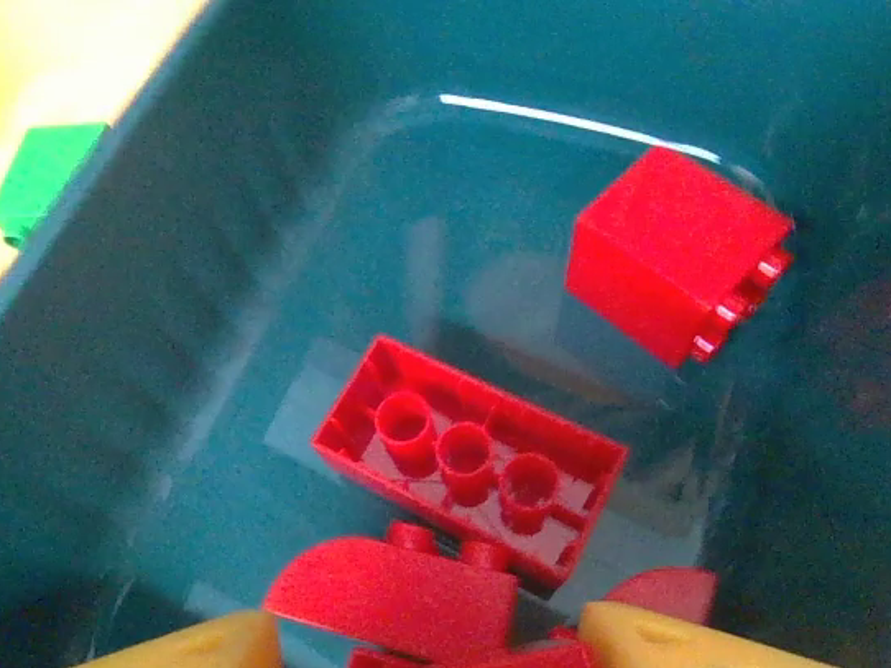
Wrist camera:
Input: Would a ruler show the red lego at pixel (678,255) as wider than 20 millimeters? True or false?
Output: true
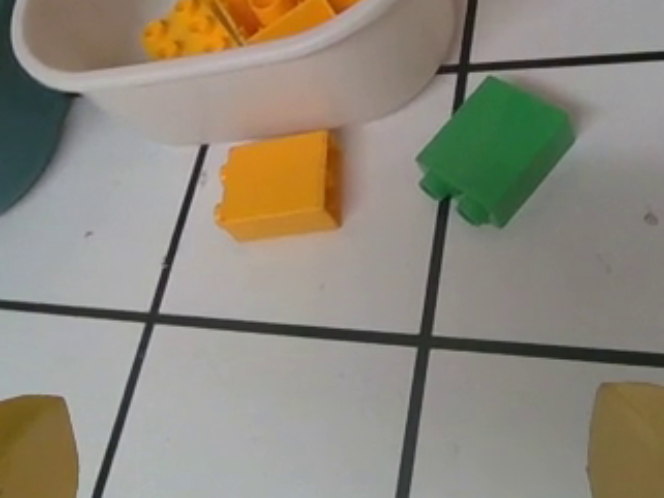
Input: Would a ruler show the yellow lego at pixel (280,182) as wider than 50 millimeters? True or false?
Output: false
